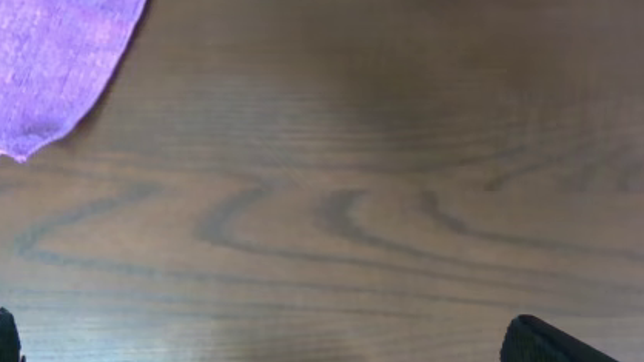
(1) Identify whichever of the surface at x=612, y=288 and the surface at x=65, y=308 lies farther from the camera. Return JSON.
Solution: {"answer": "surface at x=612, y=288"}
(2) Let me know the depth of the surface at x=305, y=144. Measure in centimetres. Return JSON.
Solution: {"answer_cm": 39.6}
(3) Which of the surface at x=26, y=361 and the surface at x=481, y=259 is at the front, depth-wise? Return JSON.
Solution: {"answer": "surface at x=26, y=361"}
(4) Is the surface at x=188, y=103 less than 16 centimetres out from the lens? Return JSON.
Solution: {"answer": false}
